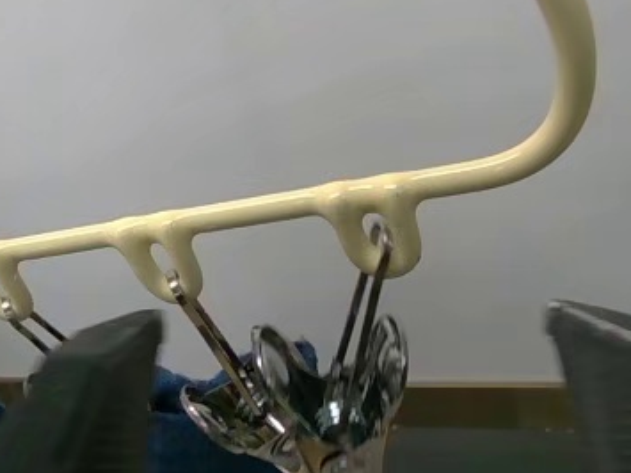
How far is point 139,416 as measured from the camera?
0.310 ft

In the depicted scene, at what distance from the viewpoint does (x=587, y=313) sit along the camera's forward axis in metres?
0.103

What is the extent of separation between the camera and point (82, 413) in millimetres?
74

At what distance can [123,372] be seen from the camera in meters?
0.088

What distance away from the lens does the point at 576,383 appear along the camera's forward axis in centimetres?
10.1

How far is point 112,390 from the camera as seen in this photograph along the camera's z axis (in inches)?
3.25

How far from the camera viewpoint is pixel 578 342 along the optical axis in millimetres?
101
